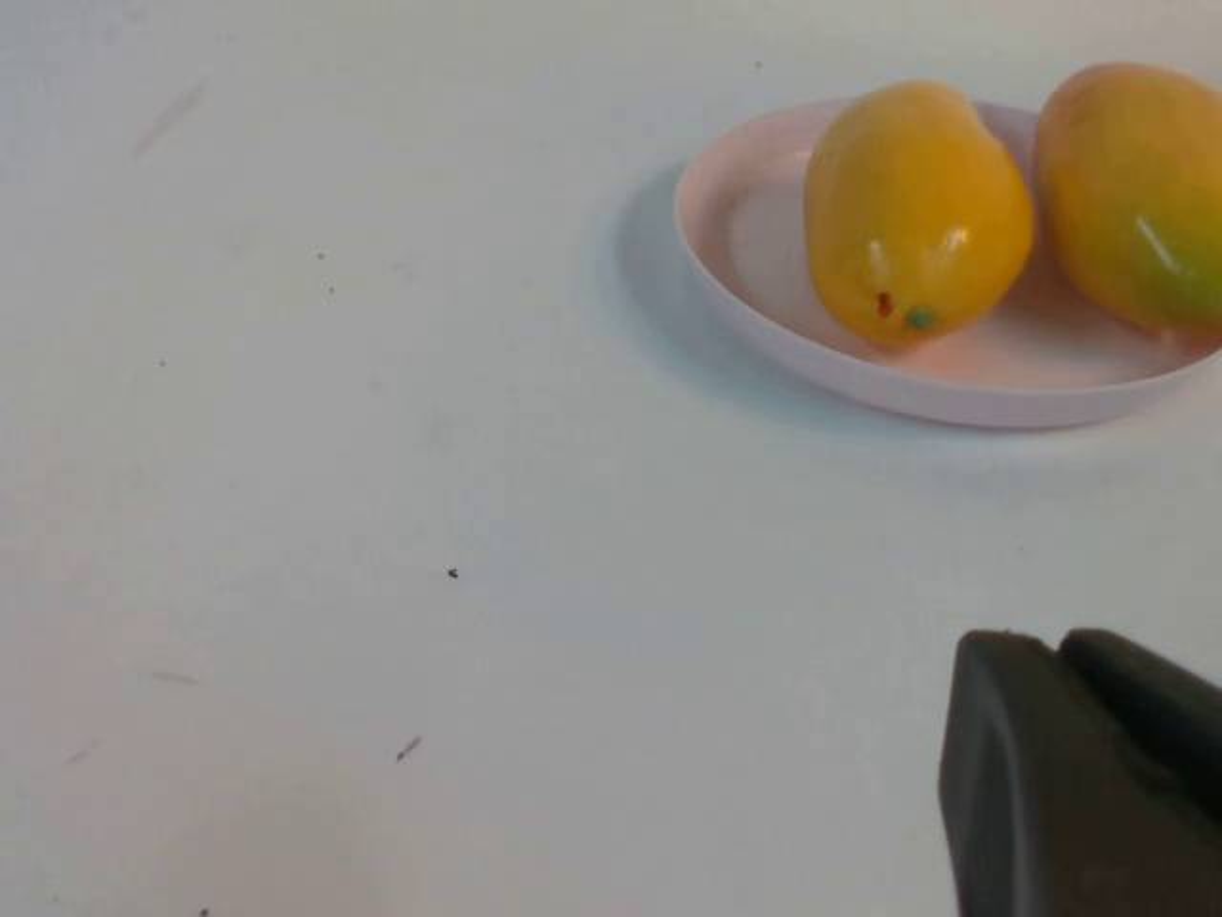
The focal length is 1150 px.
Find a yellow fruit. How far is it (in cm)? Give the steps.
Location: (919, 201)
Edges: (808, 253), (1019, 169)
Span in pixels = √((1019 - 808)² + (253 - 169)²) = 227 px
Physical span ≈ 6.5 cm
Depth = focal length · physical span / span in pixels = 1150 · 6.5 / 227 = 32.9 cm
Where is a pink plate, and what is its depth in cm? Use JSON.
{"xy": [1051, 362], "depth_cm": 34.8}
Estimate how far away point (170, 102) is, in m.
0.475
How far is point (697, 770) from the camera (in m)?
0.242
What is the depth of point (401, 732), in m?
0.248
